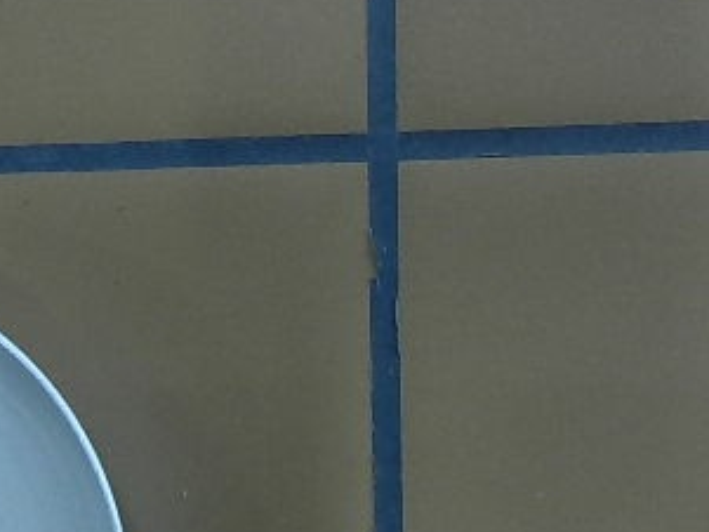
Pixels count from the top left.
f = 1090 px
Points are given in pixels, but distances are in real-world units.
How far is the spot at 76,403 away from the spot at 686,420? Roughly is fine. Answer in a sentence.
Answer:
The distance separating the spot at 76,403 and the spot at 686,420 is roughly 0.21m.
How far is the spot at 590,222 away from the spot at 469,528? Roughly is fine. Answer in a sentence.
Answer:
The distance separating the spot at 590,222 and the spot at 469,528 is roughly 0.11m.
How far is the spot at 531,363 away from the spot at 439,514? Roughly is fine. Answer in a sentence.
Answer:
The distance separating the spot at 531,363 and the spot at 439,514 is roughly 0.06m.
